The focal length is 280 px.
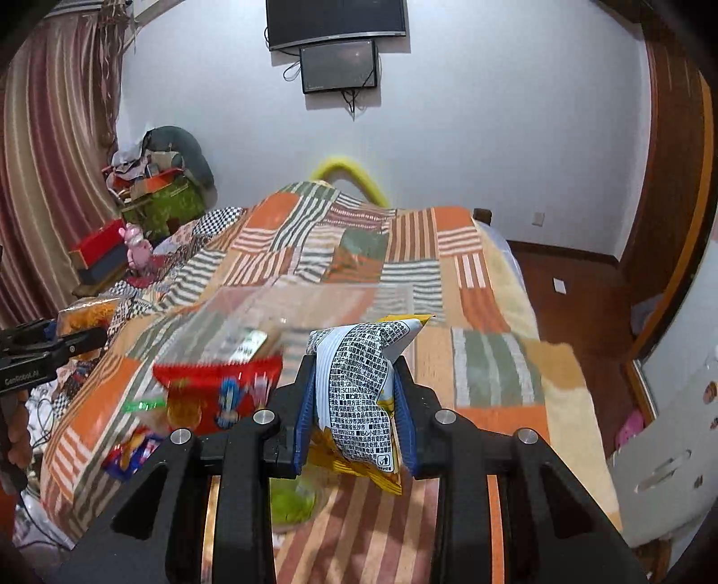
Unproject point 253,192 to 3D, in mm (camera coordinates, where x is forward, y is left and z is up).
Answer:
(1616, 625, 686)

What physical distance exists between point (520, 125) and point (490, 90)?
256 mm

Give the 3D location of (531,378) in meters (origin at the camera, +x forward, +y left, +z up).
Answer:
(0.236, -0.187, -0.082)

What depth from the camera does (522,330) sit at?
415mm

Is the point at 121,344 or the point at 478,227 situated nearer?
the point at 121,344

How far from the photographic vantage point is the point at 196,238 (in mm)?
1021

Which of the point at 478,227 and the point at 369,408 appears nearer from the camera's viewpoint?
the point at 369,408

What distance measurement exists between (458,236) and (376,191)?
3.370 ft

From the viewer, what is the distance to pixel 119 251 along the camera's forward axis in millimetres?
862

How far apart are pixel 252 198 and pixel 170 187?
55.9 cm

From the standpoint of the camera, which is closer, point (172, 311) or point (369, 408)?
point (369, 408)

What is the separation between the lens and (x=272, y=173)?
152.7cm

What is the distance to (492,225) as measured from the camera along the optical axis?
1531 millimetres

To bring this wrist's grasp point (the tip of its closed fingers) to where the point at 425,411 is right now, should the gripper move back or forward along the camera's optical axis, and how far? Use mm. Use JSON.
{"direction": "back", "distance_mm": 49}

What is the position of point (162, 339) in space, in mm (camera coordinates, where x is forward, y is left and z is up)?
(382, 314, -68)

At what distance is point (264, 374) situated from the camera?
0.588 feet

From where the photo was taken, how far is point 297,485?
0.546ft

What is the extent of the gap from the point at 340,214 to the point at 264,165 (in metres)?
1.023

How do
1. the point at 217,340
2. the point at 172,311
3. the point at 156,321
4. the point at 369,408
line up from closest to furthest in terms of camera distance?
the point at 369,408 → the point at 217,340 → the point at 156,321 → the point at 172,311

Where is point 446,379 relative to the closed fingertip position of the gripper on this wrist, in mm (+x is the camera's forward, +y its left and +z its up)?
(135, -96, -46)

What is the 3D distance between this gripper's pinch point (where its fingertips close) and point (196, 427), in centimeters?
12.2

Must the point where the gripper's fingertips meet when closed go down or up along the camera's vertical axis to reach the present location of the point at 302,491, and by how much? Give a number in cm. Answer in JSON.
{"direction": "down", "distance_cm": 10.5}

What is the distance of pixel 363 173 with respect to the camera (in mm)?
1458

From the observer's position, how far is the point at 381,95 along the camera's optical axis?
116.4 centimetres

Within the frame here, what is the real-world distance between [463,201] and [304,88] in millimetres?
1102

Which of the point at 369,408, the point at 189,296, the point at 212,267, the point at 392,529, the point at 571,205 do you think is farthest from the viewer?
the point at 571,205

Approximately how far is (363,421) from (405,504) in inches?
5.86
